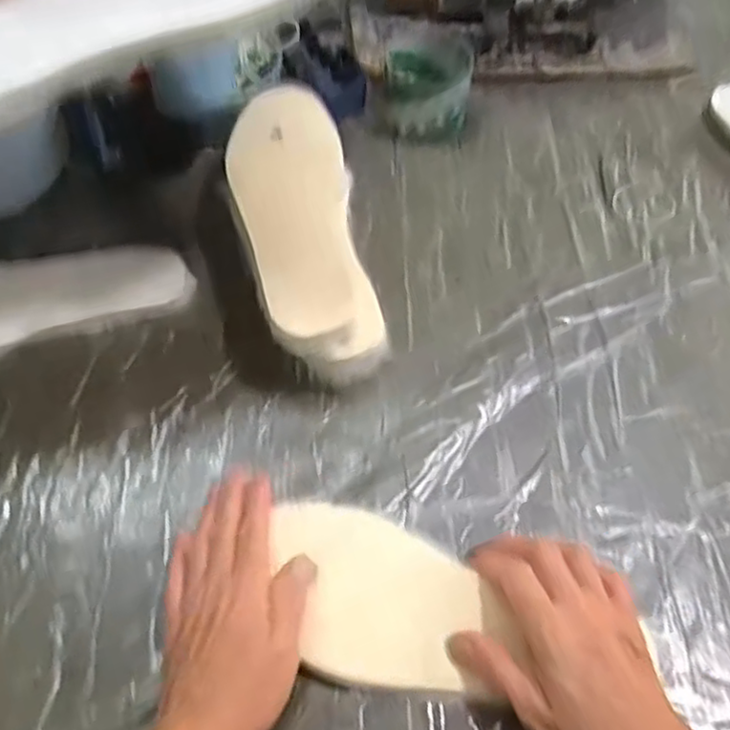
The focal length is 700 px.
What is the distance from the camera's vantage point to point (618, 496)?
46.9cm

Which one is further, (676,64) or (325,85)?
(676,64)

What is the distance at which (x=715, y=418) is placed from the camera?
1.641 feet

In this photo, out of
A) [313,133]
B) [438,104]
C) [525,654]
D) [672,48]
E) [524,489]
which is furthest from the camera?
[672,48]

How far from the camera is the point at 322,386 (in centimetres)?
51.1

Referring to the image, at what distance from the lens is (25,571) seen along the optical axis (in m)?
0.431

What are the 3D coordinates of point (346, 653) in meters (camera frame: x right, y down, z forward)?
(-0.011, 0.168, 0.408)

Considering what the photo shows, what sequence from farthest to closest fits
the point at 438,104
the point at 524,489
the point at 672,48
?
the point at 672,48 > the point at 438,104 > the point at 524,489

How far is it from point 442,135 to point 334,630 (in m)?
0.444

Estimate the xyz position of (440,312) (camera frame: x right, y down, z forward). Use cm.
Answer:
(5.9, -4.1, 55.0)

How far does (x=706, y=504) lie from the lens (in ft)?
1.526

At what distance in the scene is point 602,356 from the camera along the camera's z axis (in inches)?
20.62

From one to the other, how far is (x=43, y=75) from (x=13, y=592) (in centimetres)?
29.9

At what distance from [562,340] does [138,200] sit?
1.225 feet

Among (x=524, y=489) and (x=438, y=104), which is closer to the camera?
(x=524, y=489)

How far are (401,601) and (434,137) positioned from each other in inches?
16.47

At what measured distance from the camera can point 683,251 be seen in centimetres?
58.4

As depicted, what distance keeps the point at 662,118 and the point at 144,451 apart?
562 mm

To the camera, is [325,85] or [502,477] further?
[325,85]

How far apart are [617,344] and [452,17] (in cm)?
39.3

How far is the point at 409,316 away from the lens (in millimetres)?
545

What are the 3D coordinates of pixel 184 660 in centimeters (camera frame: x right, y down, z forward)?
(-9.5, 15.7, 37.0)

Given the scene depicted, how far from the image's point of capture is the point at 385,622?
414 millimetres
